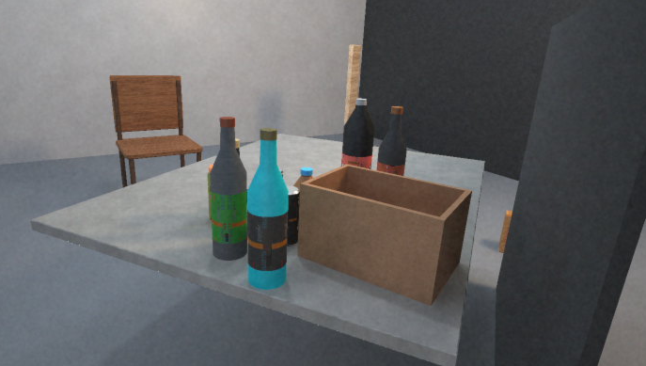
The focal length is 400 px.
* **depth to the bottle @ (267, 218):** 71.6 centimetres.
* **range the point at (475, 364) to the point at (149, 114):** 224.1 centimetres.
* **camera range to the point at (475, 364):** 146.2 centimetres.
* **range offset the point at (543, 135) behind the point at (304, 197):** 44.4 centimetres.
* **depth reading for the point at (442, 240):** 71.3 centimetres.
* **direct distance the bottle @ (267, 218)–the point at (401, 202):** 35.7 centimetres.
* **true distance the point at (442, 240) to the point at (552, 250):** 29.4 centimetres.
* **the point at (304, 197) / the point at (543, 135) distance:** 86.8 centimetres.
